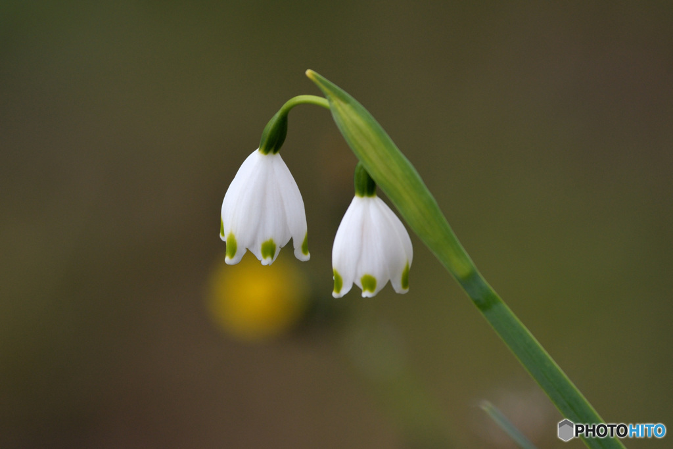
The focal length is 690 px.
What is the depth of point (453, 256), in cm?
9.8
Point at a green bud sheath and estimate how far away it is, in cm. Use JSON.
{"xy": [395, 177], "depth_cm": 9.6}
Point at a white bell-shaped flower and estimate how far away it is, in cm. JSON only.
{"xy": [371, 246], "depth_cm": 10.6}
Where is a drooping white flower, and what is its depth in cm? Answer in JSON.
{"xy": [263, 211], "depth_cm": 10.9}
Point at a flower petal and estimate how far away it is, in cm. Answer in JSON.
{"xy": [240, 208], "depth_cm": 10.9}
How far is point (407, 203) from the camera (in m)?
0.096
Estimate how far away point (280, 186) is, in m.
0.110
